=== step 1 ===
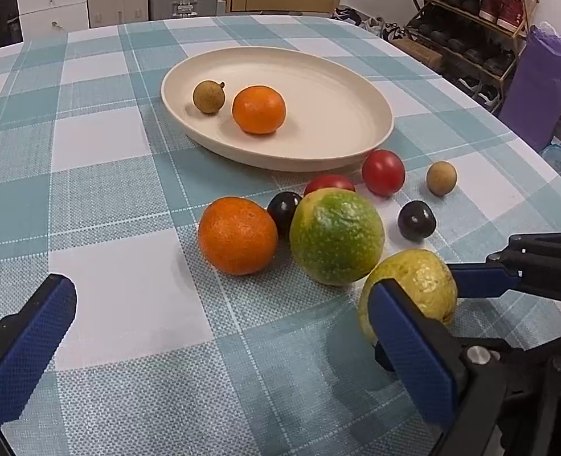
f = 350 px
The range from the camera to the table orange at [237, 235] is 16.4 centimetres.
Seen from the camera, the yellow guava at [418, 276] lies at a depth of 14.4 centimetres.
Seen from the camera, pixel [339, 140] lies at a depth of 27.8 centimetres.
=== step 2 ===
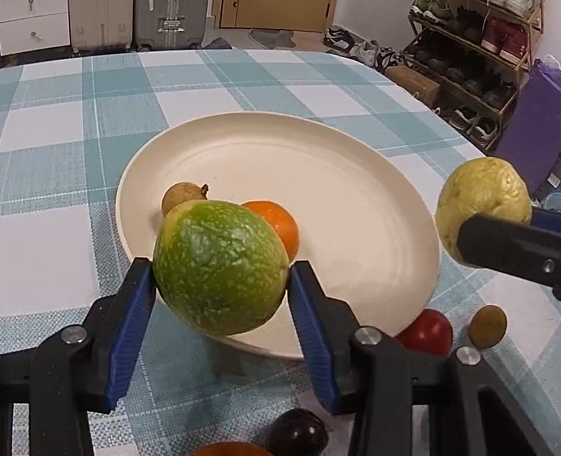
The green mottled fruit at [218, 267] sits 10.4 centimetres from the camera.
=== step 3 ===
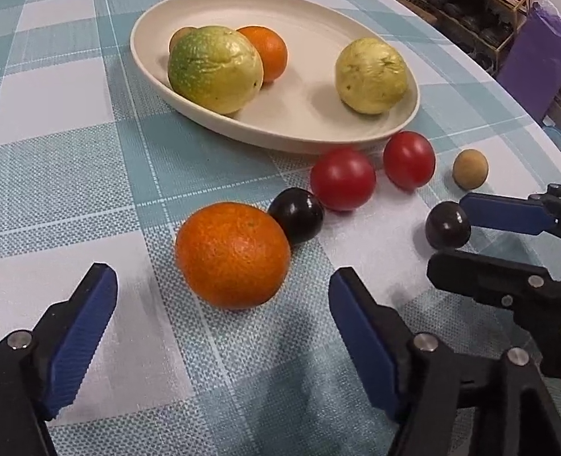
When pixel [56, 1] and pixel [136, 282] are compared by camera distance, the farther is pixel [56, 1].
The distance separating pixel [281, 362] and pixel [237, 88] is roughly 12.6 centimetres.
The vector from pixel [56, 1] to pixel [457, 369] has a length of 40.2 centimetres.
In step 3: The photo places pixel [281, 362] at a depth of 12.7 centimetres.
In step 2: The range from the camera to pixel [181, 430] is 12.8 centimetres.
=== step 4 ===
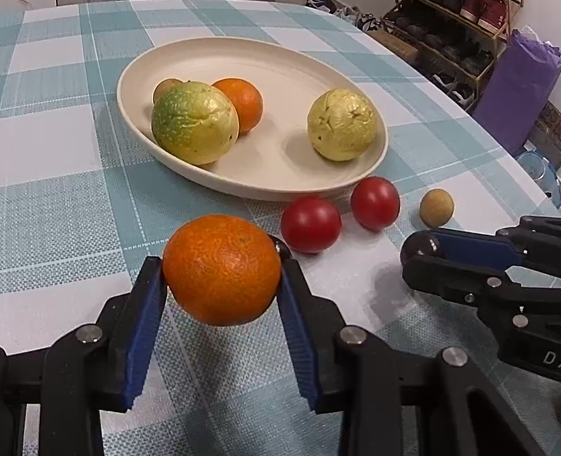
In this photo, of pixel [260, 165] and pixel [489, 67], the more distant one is pixel [489, 67].
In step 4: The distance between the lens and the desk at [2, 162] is 16.7 centimetres.
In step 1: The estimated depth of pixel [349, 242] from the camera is 15.7 centimetres.
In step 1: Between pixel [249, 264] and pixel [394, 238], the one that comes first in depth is pixel [249, 264].
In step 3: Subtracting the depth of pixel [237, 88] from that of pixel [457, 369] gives -9.2 centimetres.
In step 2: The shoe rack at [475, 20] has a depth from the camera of 142.2 centimetres.
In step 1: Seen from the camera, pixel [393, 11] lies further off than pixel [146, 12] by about 76.0 centimetres.
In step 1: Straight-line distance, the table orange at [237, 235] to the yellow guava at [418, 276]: 8.4 centimetres.
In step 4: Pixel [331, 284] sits 18.3 centimetres from the camera.
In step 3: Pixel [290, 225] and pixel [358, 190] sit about 3.9 centimetres from each other.
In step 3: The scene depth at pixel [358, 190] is 15.7 centimetres.
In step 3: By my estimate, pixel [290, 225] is 14.0 centimetres from the camera.
